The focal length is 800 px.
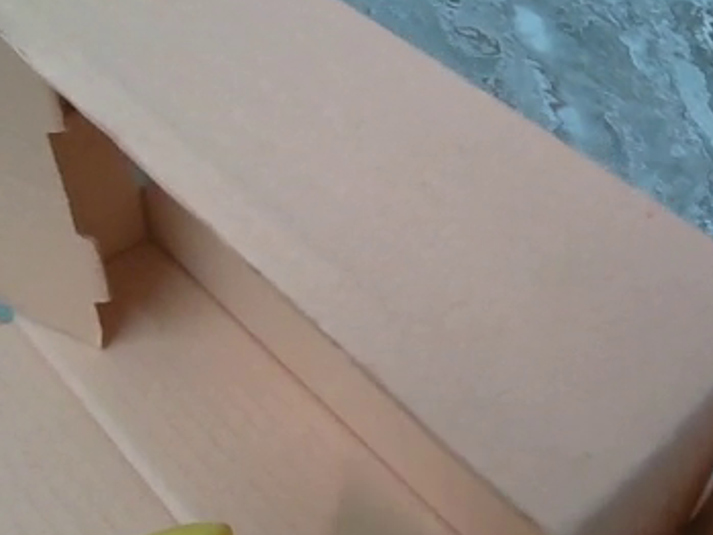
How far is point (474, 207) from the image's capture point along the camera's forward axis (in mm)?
86

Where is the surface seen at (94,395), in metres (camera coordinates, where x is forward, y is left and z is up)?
(0.182, 0.055, -0.027)

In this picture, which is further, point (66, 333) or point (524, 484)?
point (66, 333)

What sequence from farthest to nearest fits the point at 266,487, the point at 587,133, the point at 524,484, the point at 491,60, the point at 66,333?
the point at 491,60 → the point at 587,133 → the point at 66,333 → the point at 266,487 → the point at 524,484

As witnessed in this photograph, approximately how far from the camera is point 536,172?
8.9cm

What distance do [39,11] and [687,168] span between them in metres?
0.20

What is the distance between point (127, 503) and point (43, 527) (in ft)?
0.05

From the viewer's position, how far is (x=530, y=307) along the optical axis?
0.08 m

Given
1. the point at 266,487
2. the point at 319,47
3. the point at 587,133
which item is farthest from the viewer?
the point at 587,133

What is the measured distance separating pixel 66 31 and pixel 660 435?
86 millimetres

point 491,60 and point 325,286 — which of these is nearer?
point 325,286

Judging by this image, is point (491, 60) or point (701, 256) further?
point (491, 60)

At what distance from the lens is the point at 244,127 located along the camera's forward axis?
0.09 meters

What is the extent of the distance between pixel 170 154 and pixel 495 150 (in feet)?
0.12

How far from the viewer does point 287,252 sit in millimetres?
83

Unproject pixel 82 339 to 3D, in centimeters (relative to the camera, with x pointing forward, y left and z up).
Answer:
(18.9, 6.0, -1.6)

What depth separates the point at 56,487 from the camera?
0.557ft

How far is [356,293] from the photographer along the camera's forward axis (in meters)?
0.08

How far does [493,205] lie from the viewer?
0.09m

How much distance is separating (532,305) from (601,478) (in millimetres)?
19

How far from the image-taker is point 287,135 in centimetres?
9.4

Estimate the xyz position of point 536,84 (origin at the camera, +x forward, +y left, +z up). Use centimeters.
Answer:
(27.3, -6.3, 6.4)

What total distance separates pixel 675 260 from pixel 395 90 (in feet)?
0.13
